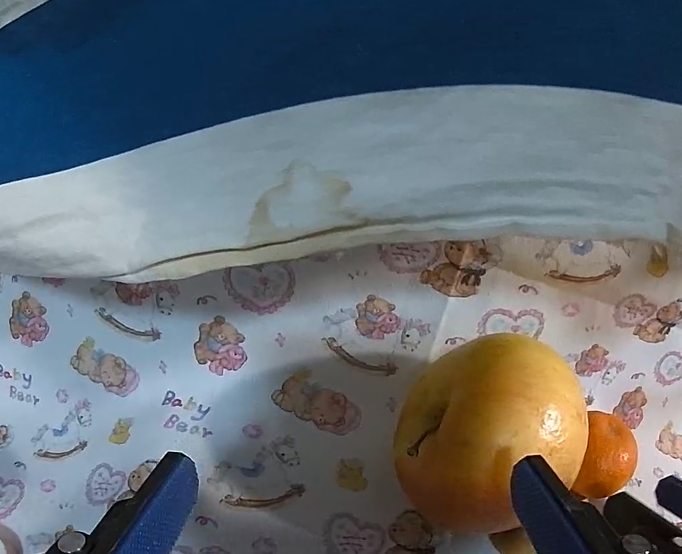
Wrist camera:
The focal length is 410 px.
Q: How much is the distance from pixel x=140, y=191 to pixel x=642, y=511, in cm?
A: 22.7 centimetres.
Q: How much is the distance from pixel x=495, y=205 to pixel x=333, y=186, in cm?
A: 4.5 centimetres.
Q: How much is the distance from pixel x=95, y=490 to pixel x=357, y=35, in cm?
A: 22.6 centimetres.
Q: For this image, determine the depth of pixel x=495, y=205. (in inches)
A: 4.3 inches.
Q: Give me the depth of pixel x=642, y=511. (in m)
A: 0.119 metres.
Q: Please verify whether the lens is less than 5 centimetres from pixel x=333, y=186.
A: No.
